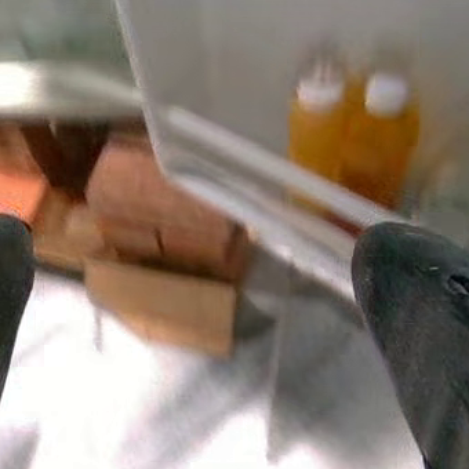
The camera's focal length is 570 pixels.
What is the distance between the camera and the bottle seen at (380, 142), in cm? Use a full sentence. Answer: The bottle seen at (380, 142) appears at a camera distance of 43.5 cm.
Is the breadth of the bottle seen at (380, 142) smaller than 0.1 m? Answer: Yes.
